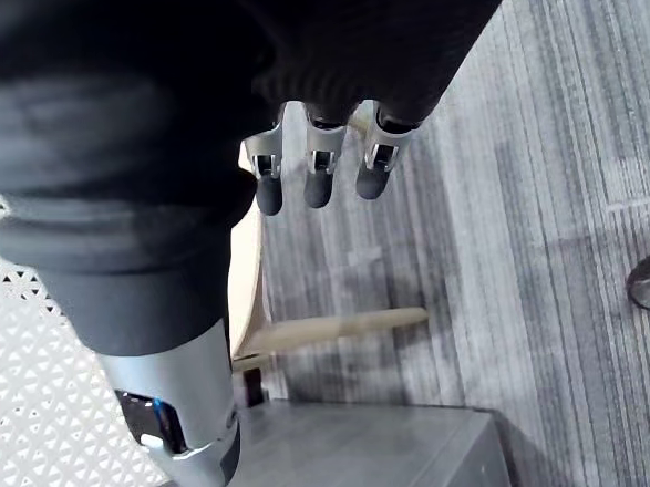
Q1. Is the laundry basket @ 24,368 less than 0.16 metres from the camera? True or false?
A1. False

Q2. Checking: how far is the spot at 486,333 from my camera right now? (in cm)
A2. 52.4 centimetres

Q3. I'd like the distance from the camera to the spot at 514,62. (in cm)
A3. 51.3 centimetres

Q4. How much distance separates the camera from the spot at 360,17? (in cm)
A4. 5.8 centimetres

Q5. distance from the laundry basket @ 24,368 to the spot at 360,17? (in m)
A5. 0.323 metres

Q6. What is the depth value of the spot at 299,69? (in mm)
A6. 64 millimetres

